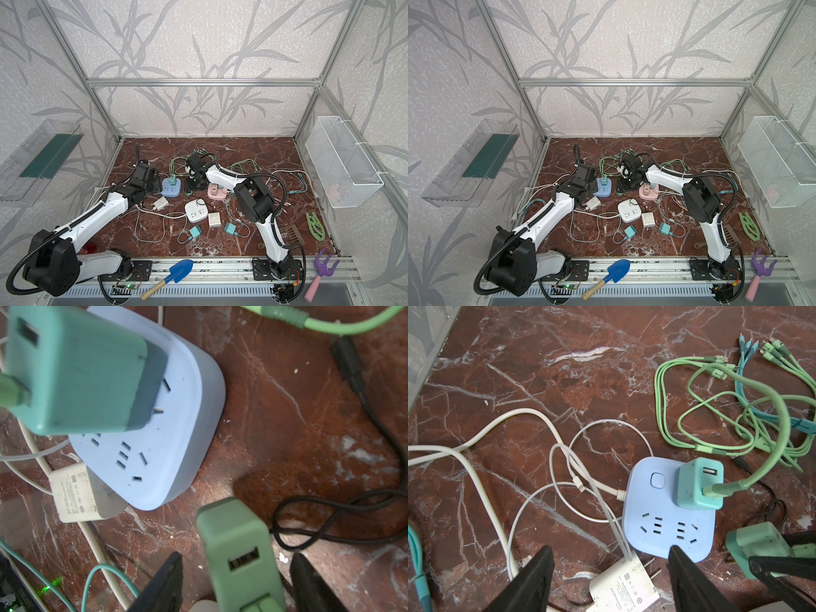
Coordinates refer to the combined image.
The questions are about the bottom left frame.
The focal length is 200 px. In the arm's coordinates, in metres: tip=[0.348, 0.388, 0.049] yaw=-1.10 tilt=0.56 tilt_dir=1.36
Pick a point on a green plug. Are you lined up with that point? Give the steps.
Green plug: pixel (237, 539)
Spot straight below the gripper: (231, 562)
Error right in the image ~ 0.008 m
Error up in the image ~ 0.017 m
Image right, in the arm's axes = (cos(yaw), sin(yaw)) = (cos(-1.10), sin(-1.10)) = (0.454, -0.891)
Image up, in the arm's axes = (-sin(yaw), cos(yaw)) = (0.891, 0.454)
Move = error right * image right + error up * image up = 0.008 * (0.454, -0.891) + 0.017 * (0.891, 0.454) = (0.019, 0.001) m
Target = tip + move = (0.348, 0.388) + (0.019, 0.001) = (0.367, 0.389) m
Length of the move = sqrt(0.019**2 + 0.001**2) = 0.019 m
Lined up (within 0.02 m)? 0.019 < 0.02, so yes
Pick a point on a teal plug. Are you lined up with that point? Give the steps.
Teal plug: pixel (80, 370)
Spot straight below the gripper: (231, 562)
Error right in the image ~ -0.036 m
Error up in the image ~ 0.078 m
Image right, in the arm's axes = (cos(yaw), sin(yaw)) = (cos(-1.10), sin(-1.10)) = (0.454, -0.891)
Image up, in the arm's axes = (-sin(yaw), cos(yaw)) = (0.891, 0.454)
Move = error right * image right + error up * image up = -0.036 * (0.454, -0.891) + 0.078 * (0.891, 0.454) = (0.053, 0.067) m
Target = tip + move = (0.348, 0.388) + (0.053, 0.067) = (0.401, 0.455) m
Length of the move = sqrt(0.053**2 + 0.067**2) = 0.085 m
Lined up (within 0.02 m)? 0.085 >= 0.02, so no
